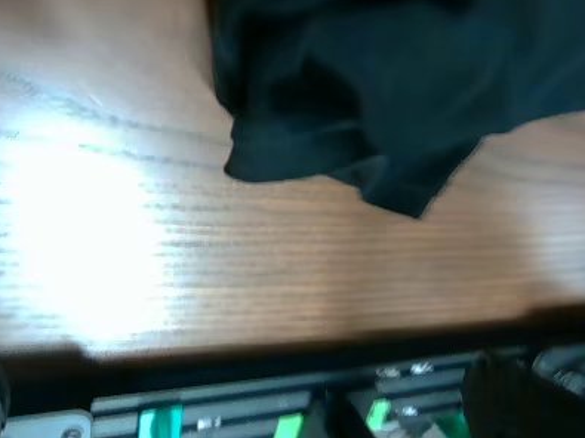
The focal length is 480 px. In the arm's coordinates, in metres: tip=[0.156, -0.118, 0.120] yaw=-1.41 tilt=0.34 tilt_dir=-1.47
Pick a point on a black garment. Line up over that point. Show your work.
Black garment: at (399, 46)
Going straight down, the gripper lands at: (133, 158)
Offset right in the picture ≈ 0.115 m
Offset up in the picture ≈ 0.042 m
Picture right, in the arm's axes = (cos(yaw), sin(yaw)) = (cos(-1.41), sin(-1.41)) = (0.160, -0.987)
Picture up, in the arm's axes = (-sin(yaw), cos(yaw)) = (0.987, 0.160)
Move = offset right × picture right + offset up × picture up = 0.115 × (0.160, -0.987) + 0.042 × (0.987, 0.160) = (0.060, -0.107) m
Goal = tip + move = (0.156, -0.118) + (0.060, -0.107) = (0.216, -0.225) m
Distance to move = √(0.060² + (-0.107)²) = 0.123 m
Lined up already (within 0.02 m)? 0.123 ≥ 0.02, so no
